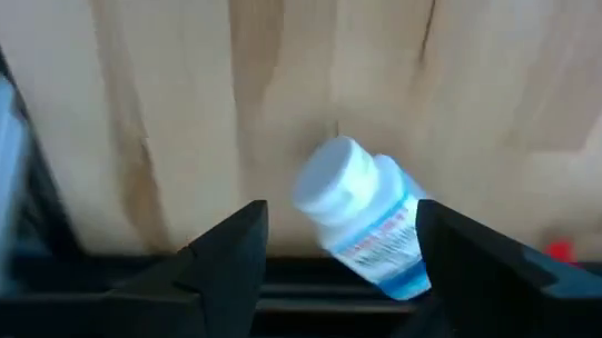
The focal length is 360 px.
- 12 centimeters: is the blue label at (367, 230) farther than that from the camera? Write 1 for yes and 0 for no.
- 1
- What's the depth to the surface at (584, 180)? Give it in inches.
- approx. 7.4 inches
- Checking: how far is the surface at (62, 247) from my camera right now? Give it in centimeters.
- approx. 22.5 centimeters
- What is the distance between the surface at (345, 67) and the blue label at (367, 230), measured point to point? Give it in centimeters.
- approx. 7.3 centimeters
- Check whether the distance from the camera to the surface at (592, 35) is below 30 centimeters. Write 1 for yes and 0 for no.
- 1
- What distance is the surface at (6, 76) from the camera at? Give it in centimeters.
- approx. 16.8 centimeters
